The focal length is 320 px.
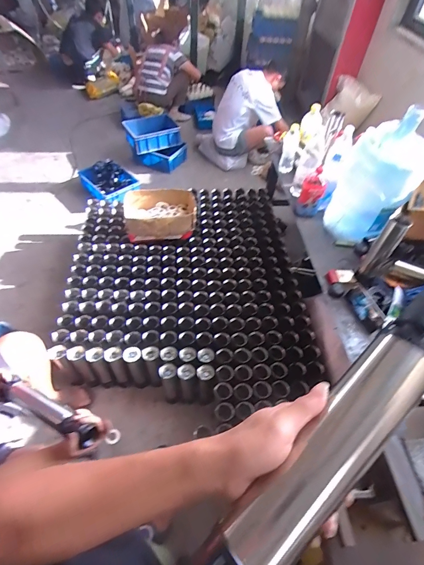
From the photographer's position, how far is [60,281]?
2.063 meters

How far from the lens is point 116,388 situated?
155.1 cm

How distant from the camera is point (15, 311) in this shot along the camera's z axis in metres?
1.908

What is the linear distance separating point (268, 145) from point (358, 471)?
6.428ft

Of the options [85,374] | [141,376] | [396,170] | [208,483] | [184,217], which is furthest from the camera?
[184,217]

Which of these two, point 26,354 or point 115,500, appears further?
point 26,354

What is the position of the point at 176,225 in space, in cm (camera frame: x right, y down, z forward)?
(-19.2, -30.8, 170.5)

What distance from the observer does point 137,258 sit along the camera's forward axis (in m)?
1.706

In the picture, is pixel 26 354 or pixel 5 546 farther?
pixel 26 354

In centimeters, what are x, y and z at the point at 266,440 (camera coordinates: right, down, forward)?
(4.6, 13.5, 27.1)

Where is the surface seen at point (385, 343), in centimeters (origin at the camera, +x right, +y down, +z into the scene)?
(17.2, 6.1, 31.5)

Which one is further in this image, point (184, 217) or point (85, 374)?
point (184, 217)

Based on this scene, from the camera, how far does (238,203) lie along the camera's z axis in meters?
2.057

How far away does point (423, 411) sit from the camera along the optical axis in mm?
815

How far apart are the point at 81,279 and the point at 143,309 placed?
38.7 centimetres

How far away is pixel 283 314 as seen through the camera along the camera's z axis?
4.898 feet

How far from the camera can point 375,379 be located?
29.5 cm

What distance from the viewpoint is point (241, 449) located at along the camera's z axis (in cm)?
27.5

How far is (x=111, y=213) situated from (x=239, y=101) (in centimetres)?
149.3

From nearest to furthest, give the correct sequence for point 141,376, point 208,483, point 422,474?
1. point 208,483
2. point 422,474
3. point 141,376

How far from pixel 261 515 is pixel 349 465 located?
8.6 centimetres

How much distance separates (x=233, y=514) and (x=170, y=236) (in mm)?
1561

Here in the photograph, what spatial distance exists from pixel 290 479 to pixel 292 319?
1.241 meters
